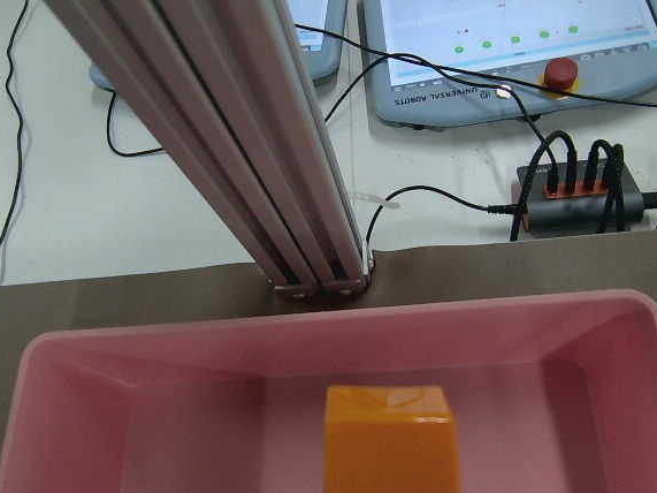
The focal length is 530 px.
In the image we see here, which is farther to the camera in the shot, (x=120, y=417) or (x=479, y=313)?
(x=120, y=417)

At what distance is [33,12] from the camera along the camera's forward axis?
0.75 meters

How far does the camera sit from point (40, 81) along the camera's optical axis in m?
0.69

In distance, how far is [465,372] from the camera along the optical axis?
33.9cm

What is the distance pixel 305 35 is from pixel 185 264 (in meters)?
0.28

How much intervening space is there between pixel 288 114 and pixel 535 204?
0.33 metres

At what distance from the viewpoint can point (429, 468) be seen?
11.2 centimetres

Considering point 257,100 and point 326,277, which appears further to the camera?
point 326,277

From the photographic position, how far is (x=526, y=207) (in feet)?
1.51

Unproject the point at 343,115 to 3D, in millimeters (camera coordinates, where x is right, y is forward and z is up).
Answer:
(16, 575, 141)

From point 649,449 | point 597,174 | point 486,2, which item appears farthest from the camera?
point 486,2

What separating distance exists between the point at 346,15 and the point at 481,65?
0.18 m

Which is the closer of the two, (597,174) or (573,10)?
(597,174)

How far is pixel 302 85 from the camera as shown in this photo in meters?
0.20

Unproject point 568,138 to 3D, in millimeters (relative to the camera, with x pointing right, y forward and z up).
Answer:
(191, 418, 86)

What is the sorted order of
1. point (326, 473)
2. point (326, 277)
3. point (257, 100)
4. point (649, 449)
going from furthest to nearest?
point (326, 277) > point (649, 449) > point (257, 100) > point (326, 473)

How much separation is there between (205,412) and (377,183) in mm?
279

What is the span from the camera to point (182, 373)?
35.5 cm

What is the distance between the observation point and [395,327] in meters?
0.28

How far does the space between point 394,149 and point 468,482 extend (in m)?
0.33

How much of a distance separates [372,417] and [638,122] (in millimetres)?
508

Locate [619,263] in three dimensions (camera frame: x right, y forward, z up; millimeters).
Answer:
(193, 348, -11)

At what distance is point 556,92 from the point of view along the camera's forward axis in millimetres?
487
